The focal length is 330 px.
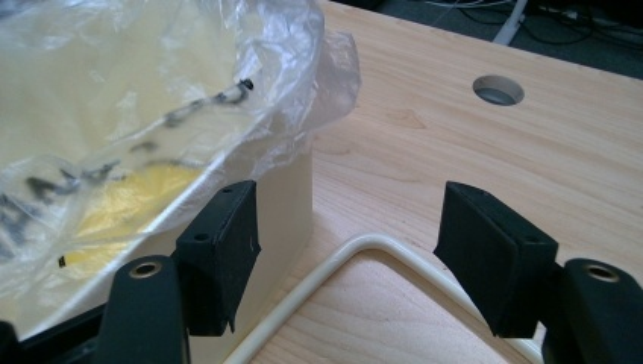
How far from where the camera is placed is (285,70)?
0.12 m

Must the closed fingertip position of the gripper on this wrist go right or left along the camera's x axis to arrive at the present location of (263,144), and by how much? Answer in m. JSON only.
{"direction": "left", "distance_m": 0.029}

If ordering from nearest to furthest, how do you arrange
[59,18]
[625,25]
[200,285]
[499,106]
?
1. [200,285]
2. [59,18]
3. [499,106]
4. [625,25]

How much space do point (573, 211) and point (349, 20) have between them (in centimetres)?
33.4

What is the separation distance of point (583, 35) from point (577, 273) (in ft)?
6.50

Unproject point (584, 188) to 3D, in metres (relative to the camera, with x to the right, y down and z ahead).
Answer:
(0.210, 0.006, 0.261)

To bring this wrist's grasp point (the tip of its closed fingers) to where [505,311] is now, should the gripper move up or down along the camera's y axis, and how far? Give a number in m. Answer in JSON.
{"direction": "down", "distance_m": 0.021}

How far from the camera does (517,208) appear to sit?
0.25 m

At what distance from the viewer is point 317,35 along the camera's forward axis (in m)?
0.13

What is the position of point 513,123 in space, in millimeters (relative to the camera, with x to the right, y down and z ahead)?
(180, -55, 307)

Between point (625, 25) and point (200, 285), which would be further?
point (625, 25)

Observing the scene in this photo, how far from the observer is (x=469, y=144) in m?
0.29

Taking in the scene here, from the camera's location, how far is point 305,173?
194mm

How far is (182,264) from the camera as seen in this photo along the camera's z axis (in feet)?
0.21

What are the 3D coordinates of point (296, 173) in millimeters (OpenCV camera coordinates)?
(-14, -5, 183)

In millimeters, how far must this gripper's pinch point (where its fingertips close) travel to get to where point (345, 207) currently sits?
148

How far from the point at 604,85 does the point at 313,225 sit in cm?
33.6

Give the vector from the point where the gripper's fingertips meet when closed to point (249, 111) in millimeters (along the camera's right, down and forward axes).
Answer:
(-33, -31, 0)

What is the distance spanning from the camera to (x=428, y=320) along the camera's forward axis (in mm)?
206

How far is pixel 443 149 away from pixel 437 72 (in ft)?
0.38

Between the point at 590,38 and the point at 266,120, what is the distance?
77.65 inches

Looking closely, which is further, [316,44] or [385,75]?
[385,75]

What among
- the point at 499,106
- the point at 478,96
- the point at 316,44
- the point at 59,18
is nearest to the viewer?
the point at 316,44

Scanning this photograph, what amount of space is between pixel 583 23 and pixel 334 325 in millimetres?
2031

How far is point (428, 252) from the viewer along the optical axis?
0.23 metres

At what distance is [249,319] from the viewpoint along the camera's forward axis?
0.662ft

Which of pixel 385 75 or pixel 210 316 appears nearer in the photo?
pixel 210 316
